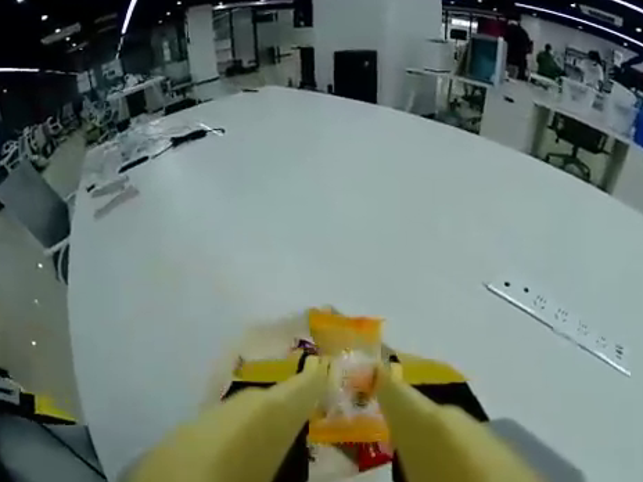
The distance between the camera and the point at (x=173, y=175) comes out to 28.4 inches.
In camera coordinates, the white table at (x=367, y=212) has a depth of 20.7 inches.
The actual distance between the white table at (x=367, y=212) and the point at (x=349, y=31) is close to 106.6 inches.
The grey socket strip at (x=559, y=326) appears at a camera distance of 11.6 inches.
